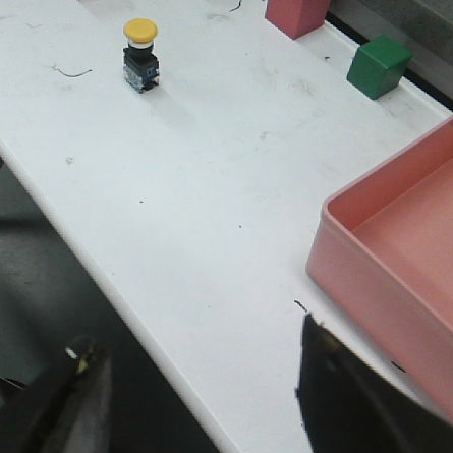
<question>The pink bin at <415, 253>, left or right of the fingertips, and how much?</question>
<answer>8.5 inches right</answer>
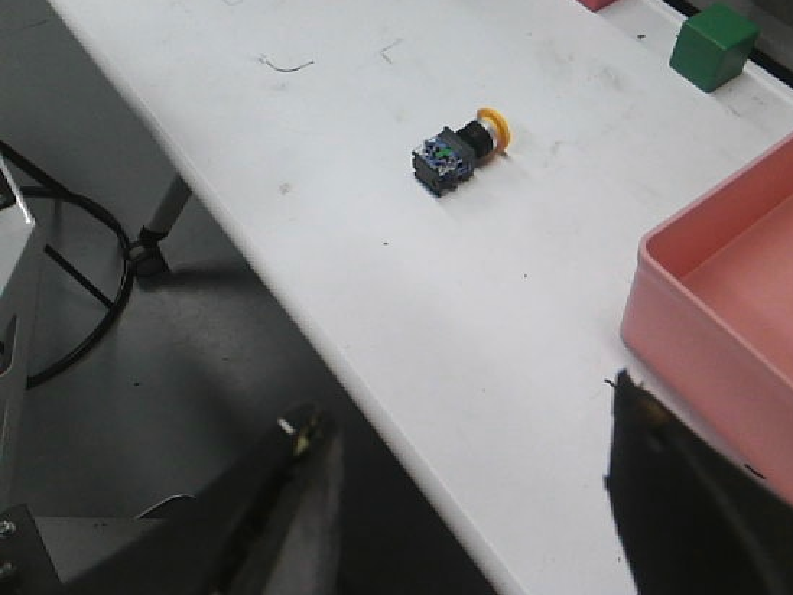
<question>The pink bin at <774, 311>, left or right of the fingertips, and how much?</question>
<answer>8.5 inches right</answer>
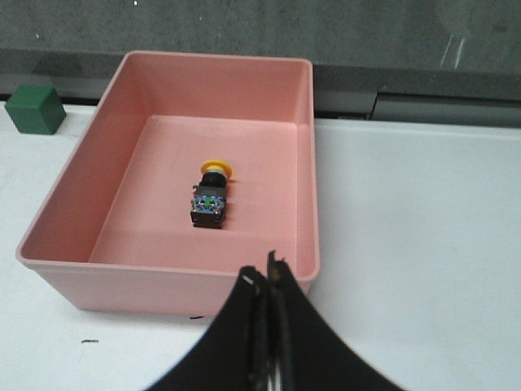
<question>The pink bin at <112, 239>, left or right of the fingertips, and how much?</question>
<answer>6.4 inches left</answer>
